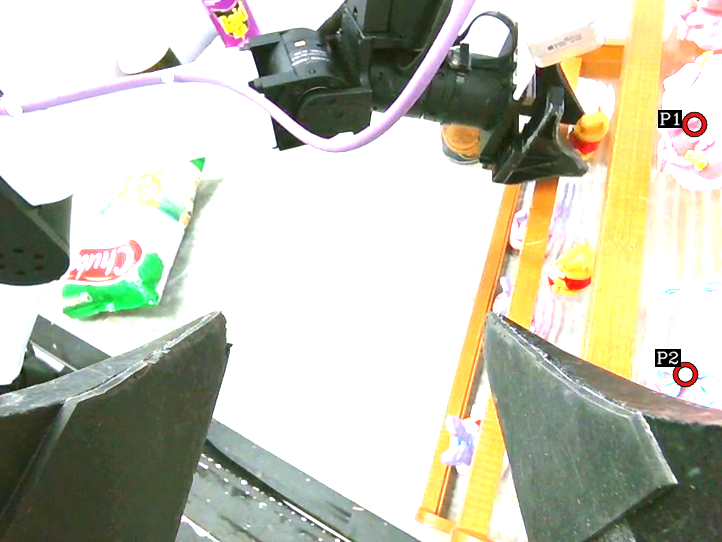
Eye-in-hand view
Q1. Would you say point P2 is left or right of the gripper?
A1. Right

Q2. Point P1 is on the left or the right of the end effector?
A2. Right

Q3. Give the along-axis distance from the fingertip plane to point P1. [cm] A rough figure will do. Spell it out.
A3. Nine centimetres

